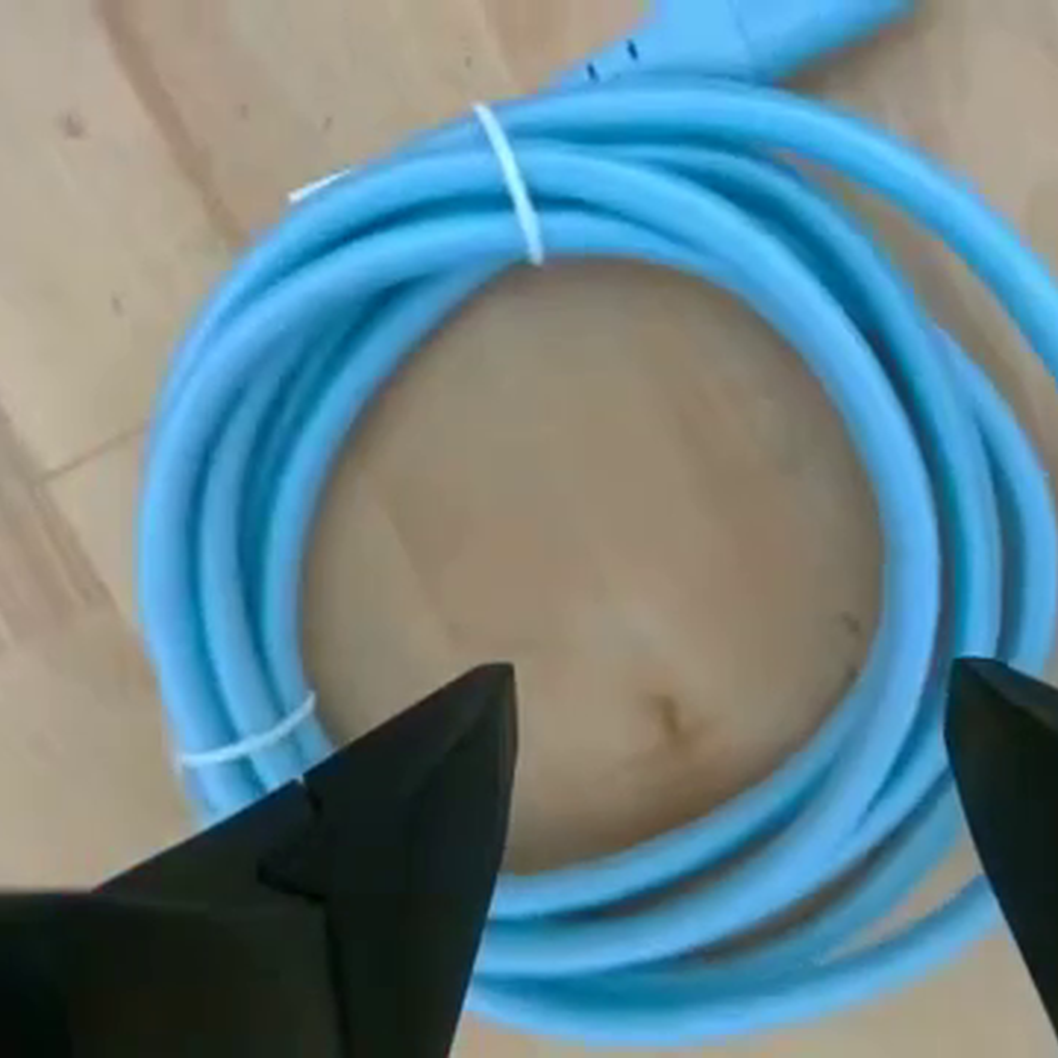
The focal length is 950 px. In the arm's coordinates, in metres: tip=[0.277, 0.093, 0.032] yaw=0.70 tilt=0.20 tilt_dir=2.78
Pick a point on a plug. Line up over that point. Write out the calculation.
Plug: pixel (721, 48)
Spot straight below the gripper: (731, 606)
Error right in the image ~ -0.002 m
Error up in the image ~ 0.078 m
Image right, in the arm's axes = (cos(yaw), sin(yaw)) = (cos(0.70), sin(0.70)) = (0.765, 0.644)
Image up, in the arm's axes = (-sin(yaw), cos(yaw)) = (-0.644, 0.765)
Move = error right * image right + error up * image up = -0.002 * (0.765, 0.644) + 0.078 * (-0.644, 0.765) = (-0.052, 0.058) m
Goal = tip + move = (0.277, 0.093) + (-0.052, 0.058) = (0.225, 0.151) m
Length of the move = sqrt((-0.052)**2 + 0.058**2) = 0.078 m
Lined up already (within 0.02 m)? 0.078 >= 0.02, so no
